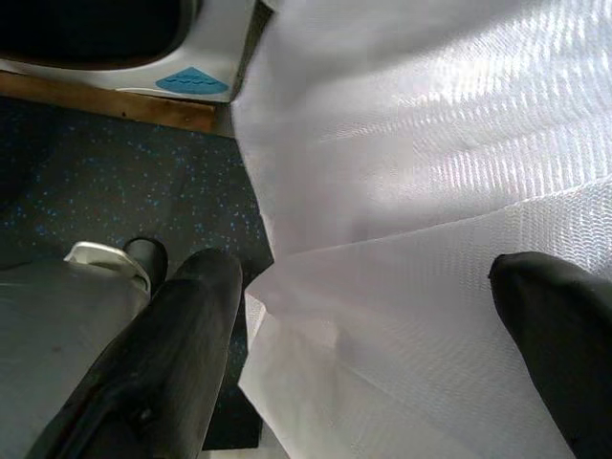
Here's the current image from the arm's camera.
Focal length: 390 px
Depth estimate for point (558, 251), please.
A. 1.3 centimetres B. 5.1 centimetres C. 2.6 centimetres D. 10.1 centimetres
D
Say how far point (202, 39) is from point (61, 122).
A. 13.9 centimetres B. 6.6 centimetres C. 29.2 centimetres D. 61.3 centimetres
C
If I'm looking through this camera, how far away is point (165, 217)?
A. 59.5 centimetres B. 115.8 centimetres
A
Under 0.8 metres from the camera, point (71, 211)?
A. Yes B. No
A
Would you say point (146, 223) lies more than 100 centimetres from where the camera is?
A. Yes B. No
B
